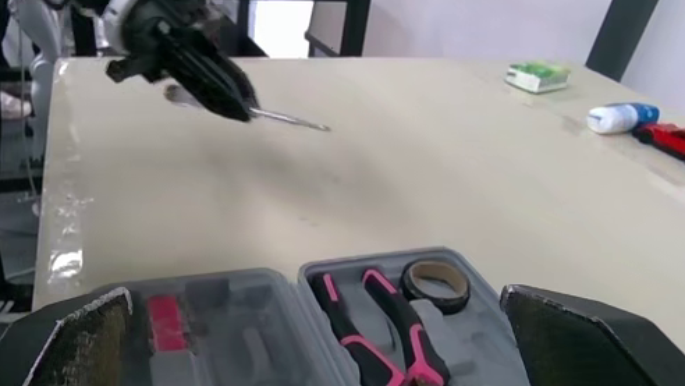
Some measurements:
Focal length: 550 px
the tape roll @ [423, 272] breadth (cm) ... 4.3
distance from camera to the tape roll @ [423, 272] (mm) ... 350
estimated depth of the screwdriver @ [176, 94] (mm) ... 422
